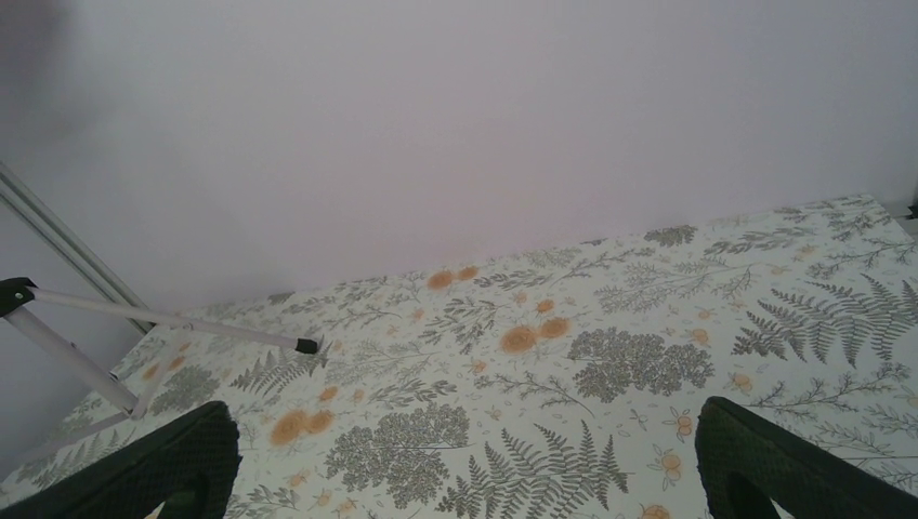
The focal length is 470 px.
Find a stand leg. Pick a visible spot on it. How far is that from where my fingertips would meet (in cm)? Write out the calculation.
Where the fingertips would meet: at (470, 428), depth ≈ 9.5 cm
Stand leg: at (21, 318), depth ≈ 47.1 cm
Forward = object depth − fingertip depth = 47.1 − 9.5 = 37.6 cm
Right of the fingertips ≈ -45.2 cm
Down from the fingertips ≈ 2.2 cm
Straight-line distance = √(forward² + right² + down²) = √(37.6² + (-45.2)² + 2.2²) = 58.8 cm
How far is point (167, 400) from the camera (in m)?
0.659
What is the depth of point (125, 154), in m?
0.669
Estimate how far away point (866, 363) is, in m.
0.354
